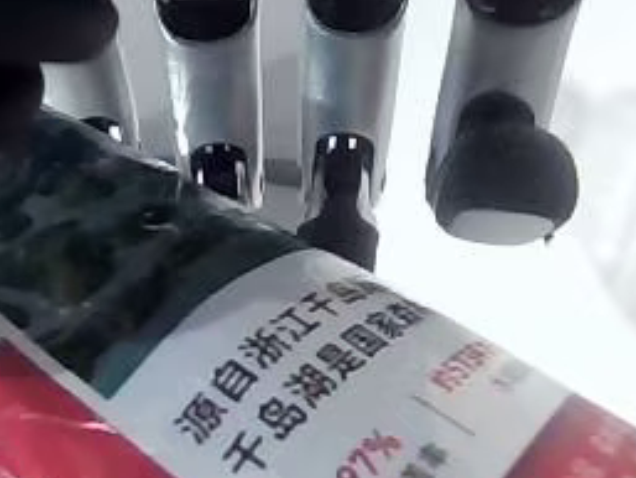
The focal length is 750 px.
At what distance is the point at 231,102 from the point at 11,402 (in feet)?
0.275

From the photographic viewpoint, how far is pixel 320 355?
3.09 inches

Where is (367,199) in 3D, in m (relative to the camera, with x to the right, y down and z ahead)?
(0.009, -0.008, 0.149)

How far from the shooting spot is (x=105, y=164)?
3.94 inches

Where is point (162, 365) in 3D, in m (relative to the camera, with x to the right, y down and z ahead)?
(-0.017, 0.014, 0.079)

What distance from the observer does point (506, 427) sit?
0.074 metres

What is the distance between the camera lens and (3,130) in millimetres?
64

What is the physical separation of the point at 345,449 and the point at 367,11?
82 mm

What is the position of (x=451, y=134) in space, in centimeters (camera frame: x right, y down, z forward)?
(2.2, -1.7, 13.2)

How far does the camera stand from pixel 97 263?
88mm

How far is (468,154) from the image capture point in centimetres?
12.3

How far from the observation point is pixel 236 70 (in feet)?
0.475

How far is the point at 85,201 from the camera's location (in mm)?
95

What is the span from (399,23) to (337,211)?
35 mm

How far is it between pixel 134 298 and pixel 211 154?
0.069 metres

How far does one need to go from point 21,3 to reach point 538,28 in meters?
0.081

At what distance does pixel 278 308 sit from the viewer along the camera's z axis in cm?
8.3

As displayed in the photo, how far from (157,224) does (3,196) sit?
2.2 centimetres
